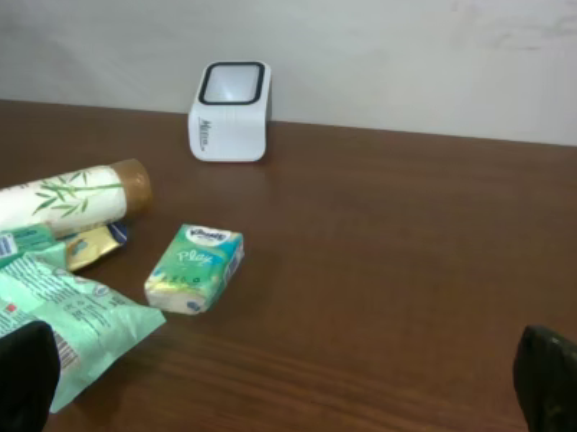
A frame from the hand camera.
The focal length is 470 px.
(1) Of the two, the small rounded scanner and the teal packet at (x=101, y=323), which is closest to the camera?
Solution: The teal packet sits closer.
(2) what's the real distance the small rounded scanner at (x=232, y=107) to the teal packet at (x=101, y=323)
I need it in cm.
Solution: Just about 30.3 cm.
(3) To pick up the small rounded scanner, how wide is it across in cm?
Solution: 9.2 cm
